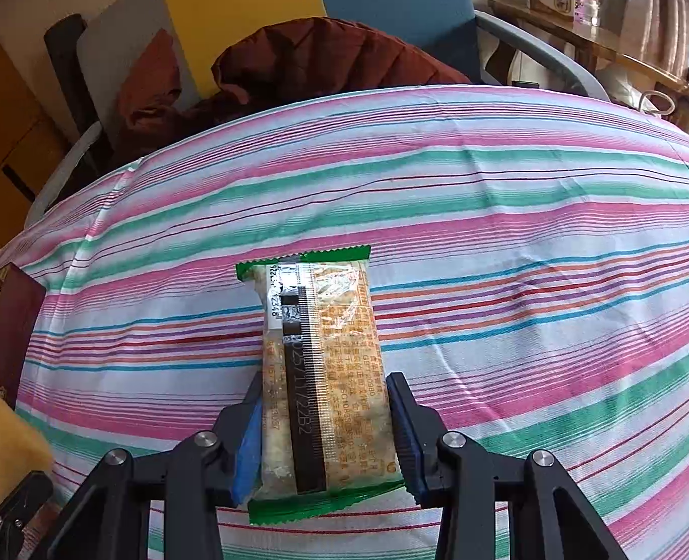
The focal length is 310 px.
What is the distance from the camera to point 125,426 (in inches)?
4.93

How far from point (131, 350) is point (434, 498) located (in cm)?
17.5

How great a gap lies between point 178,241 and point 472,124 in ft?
0.800

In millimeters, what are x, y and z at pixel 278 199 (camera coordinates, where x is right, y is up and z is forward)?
(-43, 54, 199)

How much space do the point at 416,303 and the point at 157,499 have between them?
0.131m

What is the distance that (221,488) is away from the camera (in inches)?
2.25

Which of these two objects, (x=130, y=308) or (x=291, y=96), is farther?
(x=291, y=96)

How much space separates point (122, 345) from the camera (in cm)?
15.3

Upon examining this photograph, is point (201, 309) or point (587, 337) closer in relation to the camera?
point (587, 337)

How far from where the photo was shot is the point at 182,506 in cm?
4.6

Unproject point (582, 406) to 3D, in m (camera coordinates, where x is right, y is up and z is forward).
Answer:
(0.110, -0.055, 0.101)

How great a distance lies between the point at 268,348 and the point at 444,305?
0.084 metres

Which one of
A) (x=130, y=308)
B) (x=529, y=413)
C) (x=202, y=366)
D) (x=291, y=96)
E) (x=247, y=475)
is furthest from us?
(x=291, y=96)

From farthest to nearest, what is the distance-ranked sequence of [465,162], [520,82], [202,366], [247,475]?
1. [520,82]
2. [465,162]
3. [202,366]
4. [247,475]

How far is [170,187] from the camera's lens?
23.7 cm

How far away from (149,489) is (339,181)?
0.634ft

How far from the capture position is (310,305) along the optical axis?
0.117 metres

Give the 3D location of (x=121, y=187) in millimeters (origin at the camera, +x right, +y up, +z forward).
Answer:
(-251, 110, 275)

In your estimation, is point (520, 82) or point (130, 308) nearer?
point (130, 308)

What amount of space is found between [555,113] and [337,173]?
23.2 cm

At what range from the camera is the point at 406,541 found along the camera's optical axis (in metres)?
0.087

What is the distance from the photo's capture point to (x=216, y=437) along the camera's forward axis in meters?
0.071

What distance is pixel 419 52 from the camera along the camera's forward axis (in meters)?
0.337
